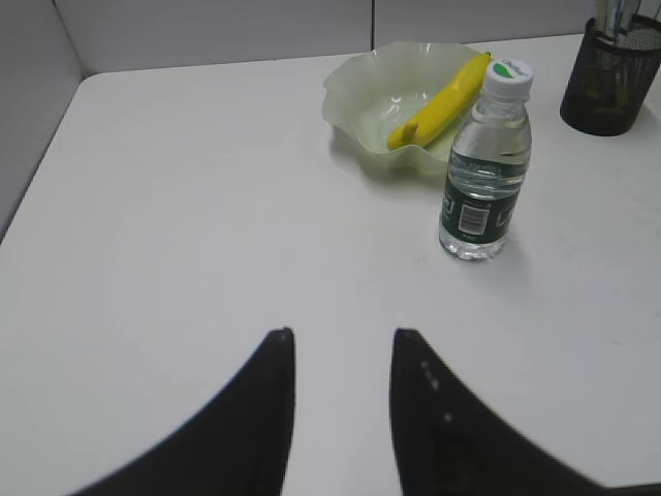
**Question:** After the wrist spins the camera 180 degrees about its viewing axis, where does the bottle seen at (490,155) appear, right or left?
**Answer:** left

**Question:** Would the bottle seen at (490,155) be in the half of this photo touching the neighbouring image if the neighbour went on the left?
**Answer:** no

